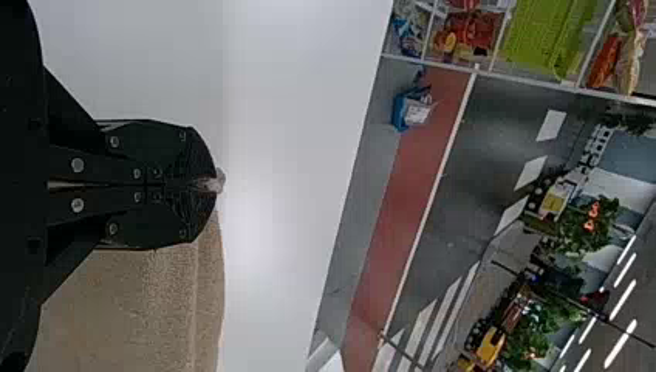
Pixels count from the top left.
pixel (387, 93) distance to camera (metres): 1.96
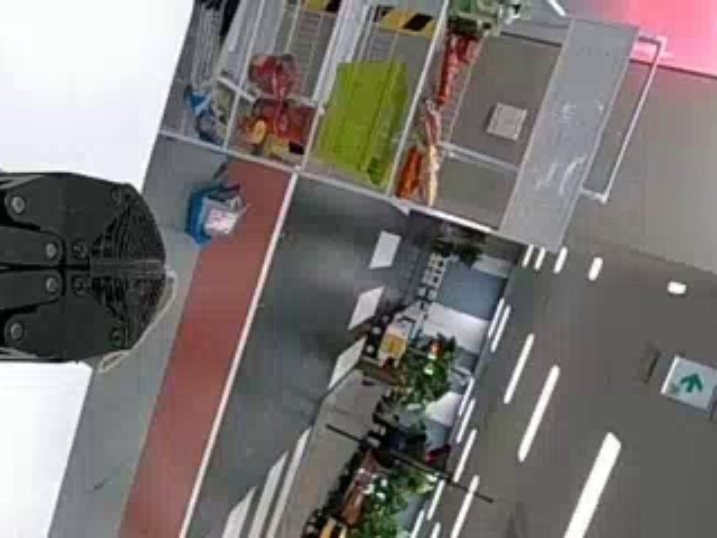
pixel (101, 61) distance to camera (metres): 0.46
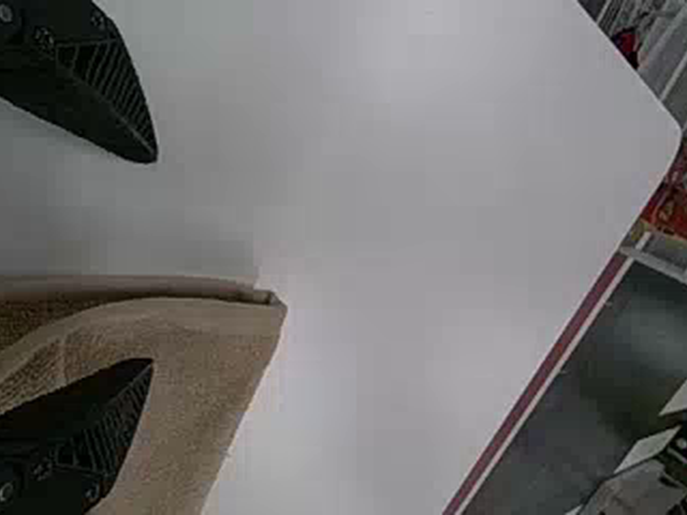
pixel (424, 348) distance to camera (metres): 0.37
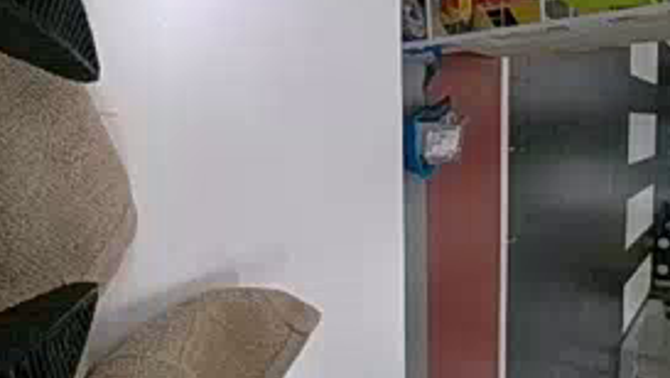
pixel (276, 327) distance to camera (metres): 0.26
